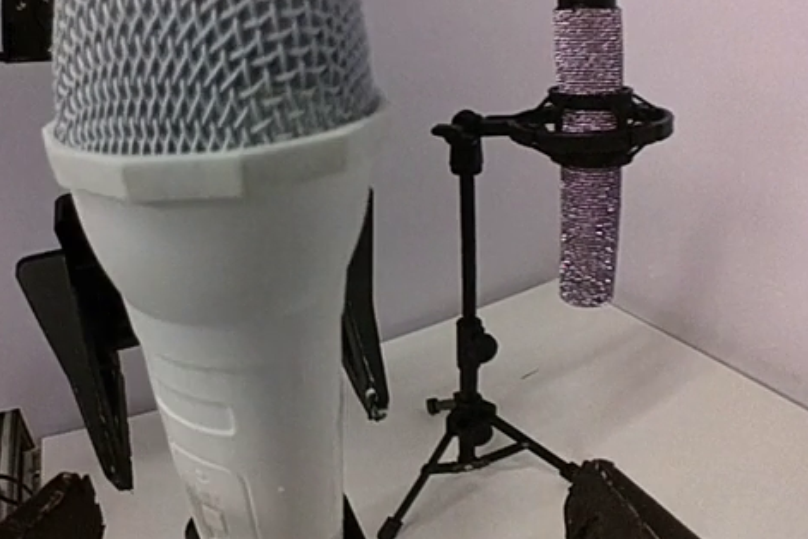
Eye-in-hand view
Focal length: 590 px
Prompt: If paint floods the photo upward from the bottom, does the white microphone near (215, 133) stay clear of it longer than the tripod near (474, 419)? Return JSON.
Response: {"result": "yes"}

Prompt: If the tripod near (474, 419) were pushed directly away from the white microphone near (215, 133), would it move to the left or right in the image? Return JSON.
Response: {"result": "right"}

Prompt: Which side should I shove the white microphone near (215, 133) from, right or left, so it slides out of the frame across the more distant side edge? Return JSON.
Response: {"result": "left"}

